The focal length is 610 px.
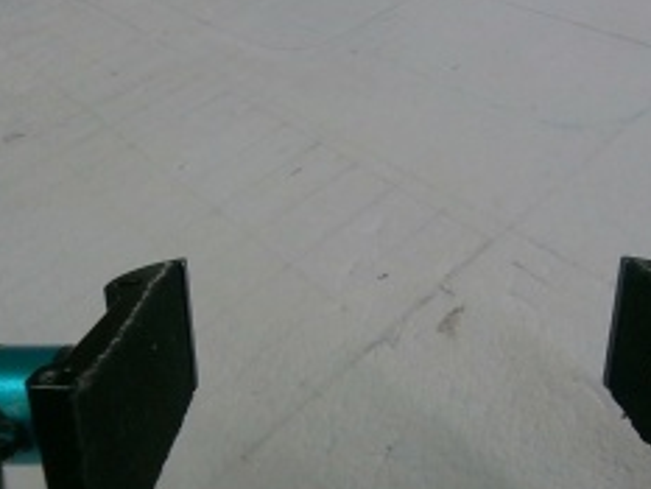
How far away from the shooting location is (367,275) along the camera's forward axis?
178mm

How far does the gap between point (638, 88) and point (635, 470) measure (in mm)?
156

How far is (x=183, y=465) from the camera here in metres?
0.14

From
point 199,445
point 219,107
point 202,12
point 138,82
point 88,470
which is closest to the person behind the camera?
point 88,470

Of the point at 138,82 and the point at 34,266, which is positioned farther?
the point at 138,82

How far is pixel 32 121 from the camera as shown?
0.870 ft

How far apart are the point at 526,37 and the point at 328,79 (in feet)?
0.29

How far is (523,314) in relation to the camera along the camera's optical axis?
16.1 cm

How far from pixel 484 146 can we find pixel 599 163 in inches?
1.50

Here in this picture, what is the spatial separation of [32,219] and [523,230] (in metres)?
0.17

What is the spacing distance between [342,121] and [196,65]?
8.7cm

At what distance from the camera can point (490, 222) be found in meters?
0.19

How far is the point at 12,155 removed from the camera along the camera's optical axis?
0.25 meters

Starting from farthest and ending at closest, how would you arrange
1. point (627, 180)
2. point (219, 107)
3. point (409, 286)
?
point (219, 107), point (627, 180), point (409, 286)

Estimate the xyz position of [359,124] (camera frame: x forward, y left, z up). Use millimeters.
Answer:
(233, -13, 45)

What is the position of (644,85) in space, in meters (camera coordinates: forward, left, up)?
(0.229, -0.120, 0.060)

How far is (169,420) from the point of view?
9.1cm

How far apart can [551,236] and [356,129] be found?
0.283ft

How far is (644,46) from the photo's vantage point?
249mm

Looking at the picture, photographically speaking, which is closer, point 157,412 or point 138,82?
point 157,412

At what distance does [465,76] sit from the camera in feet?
0.81

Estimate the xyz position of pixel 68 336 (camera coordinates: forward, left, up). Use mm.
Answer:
(175, 74, -27)

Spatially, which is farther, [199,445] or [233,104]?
[233,104]
